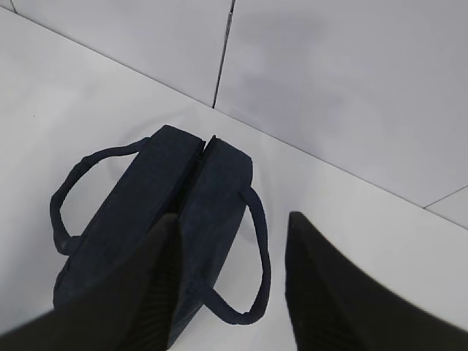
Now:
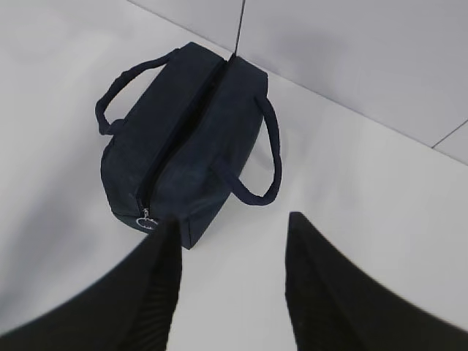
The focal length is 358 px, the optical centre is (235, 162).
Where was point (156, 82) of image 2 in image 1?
[124, 179]
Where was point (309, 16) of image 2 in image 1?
[297, 83]
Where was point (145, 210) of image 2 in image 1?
hidden
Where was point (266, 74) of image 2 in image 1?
[252, 160]
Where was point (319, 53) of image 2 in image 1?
[306, 116]
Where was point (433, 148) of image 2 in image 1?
[425, 208]
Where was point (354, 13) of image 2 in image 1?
[347, 85]
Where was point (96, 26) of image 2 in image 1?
[54, 78]
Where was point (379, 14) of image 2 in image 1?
[375, 89]
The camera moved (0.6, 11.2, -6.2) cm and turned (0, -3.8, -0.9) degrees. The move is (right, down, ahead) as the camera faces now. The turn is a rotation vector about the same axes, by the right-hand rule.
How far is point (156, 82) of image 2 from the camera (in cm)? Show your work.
Match in image 1: (124, 179)
Lens distortion: small
With the camera's turn undone = (124, 179) rotated by (0, 3.8, 0.9) degrees = (149, 177)
Disparity in y = 177 − 82 = 95 px
Pixels from centre = 177 − 162 = 15 px
Depth = (focal length × move down − pixels from centre × move ahead) ÷ disparity = (358 × 11.2 − 15 × (-6.2)) ÷ 95 = (4009.6 − (-93)) ÷ 95 = 4102.6 ÷ 95 = 43.2 cm
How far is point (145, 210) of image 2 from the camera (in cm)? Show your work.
Match in image 1: hidden, so can't triangulate
Depth ≈ 42.0 cm
